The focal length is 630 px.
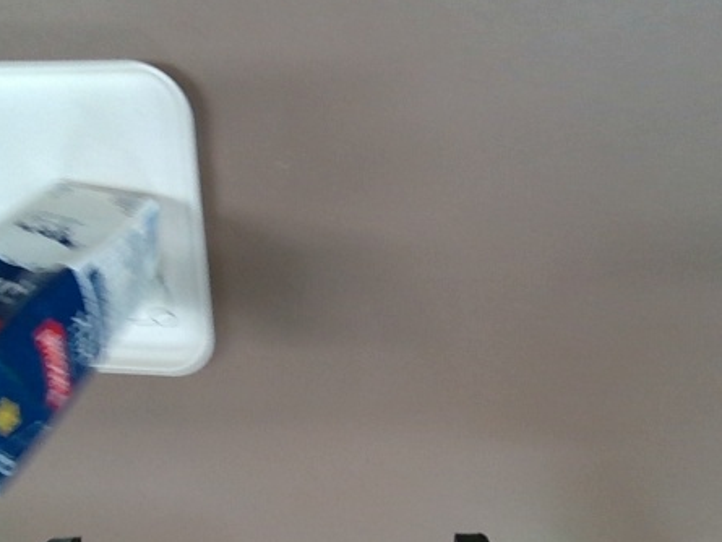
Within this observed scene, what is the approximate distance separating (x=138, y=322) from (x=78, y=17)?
20.4 cm

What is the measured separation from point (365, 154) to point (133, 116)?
14.7cm

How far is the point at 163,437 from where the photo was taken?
1.621 feet

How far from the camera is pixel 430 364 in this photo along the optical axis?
45.4cm

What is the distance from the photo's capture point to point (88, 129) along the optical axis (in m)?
0.40

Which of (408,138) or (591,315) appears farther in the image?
(591,315)

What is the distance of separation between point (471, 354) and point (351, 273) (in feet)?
0.34

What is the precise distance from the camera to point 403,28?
0.37 m

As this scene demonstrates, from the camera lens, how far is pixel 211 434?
0.49 meters

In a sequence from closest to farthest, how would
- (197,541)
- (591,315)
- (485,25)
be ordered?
(485,25) → (591,315) → (197,541)

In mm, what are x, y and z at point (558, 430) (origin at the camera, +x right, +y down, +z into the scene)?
(146, 119, 470)

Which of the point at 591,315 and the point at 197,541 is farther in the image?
the point at 197,541

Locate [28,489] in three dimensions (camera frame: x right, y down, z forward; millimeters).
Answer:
(-297, 194, 525)

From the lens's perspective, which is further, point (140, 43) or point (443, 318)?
point (443, 318)

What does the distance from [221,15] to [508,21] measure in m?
0.16

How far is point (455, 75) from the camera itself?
0.38 meters

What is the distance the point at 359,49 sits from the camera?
37.7 centimetres

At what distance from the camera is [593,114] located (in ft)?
1.26

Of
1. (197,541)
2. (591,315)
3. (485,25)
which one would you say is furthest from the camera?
(197,541)

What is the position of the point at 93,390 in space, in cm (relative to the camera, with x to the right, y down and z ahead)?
(-21.4, 9.5, 48.0)

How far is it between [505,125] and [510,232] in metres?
0.07

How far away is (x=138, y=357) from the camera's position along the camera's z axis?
0.46m

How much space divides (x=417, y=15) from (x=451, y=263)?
153 millimetres
